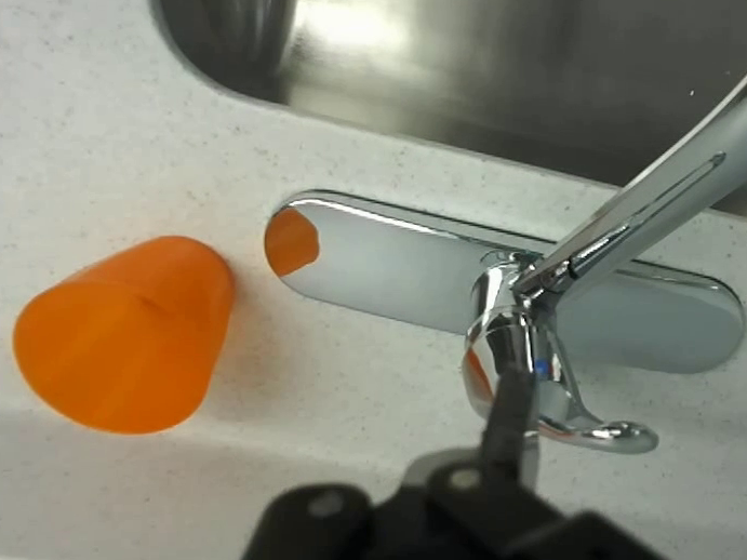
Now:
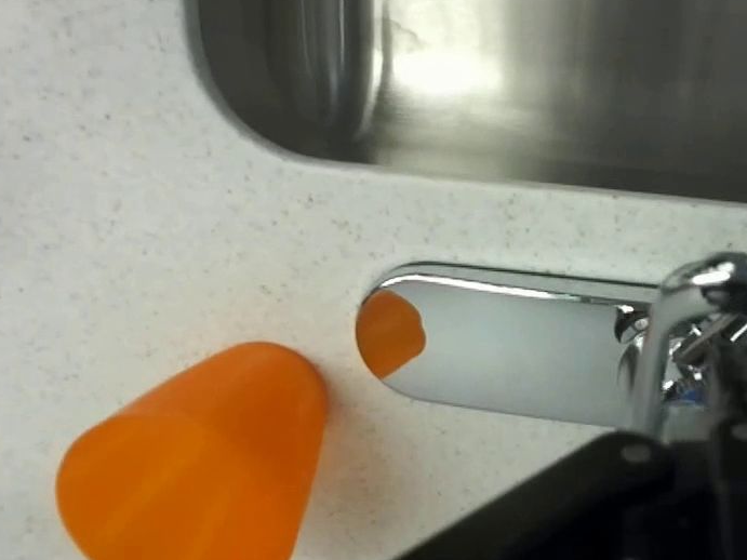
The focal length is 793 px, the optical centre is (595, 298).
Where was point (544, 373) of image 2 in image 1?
[414, 288]
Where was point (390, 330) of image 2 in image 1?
[292, 240]
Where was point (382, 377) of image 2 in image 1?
[281, 277]
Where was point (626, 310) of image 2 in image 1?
[482, 249]
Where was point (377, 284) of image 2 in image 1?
[286, 203]
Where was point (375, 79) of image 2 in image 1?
[296, 21]
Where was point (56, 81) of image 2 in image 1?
[28, 2]
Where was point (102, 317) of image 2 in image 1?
[44, 199]
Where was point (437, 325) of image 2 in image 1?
[330, 241]
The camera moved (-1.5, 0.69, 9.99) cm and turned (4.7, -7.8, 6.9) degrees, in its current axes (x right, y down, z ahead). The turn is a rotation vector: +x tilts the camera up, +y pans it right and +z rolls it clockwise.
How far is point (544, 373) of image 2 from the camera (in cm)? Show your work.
In image 1: (414, 288)
Lens distortion: small
Corrected for the turn = (414, 288) rotated by (-4.7, 7.8, -6.9) degrees = (528, 368)
Disparity in x = 528 - 544 = -16 px
Pixels from centre = 528 - 595 = -67 px
Depth = (focal length × move right - pixels from centre × move ahead) / disparity = (793 × (-1.5) - (-67) × 9.99) / (-16) = (-1189.5 - (-669.33)) / (-16) = -520.17 / (-16) = 32.5 cm
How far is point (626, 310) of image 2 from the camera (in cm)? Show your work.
In image 1: (482, 249)
Lens distortion: small
Corrected for the turn = (482, 249) rotated by (-4.7, 7.8, -6.9) degrees = (589, 322)
Disparity in x = 589 - 626 = -37 px
Pixels from centre = 589 - 595 = -6 px
Depth = (focal length × move right - pixels from centre × move ahead) / disparity = (793 × (-1.5) - (-6) × 9.99) / (-37) = (-1189.5 - (-59.94)) / (-37) = -1129.56 / (-37) = 30.5 cm
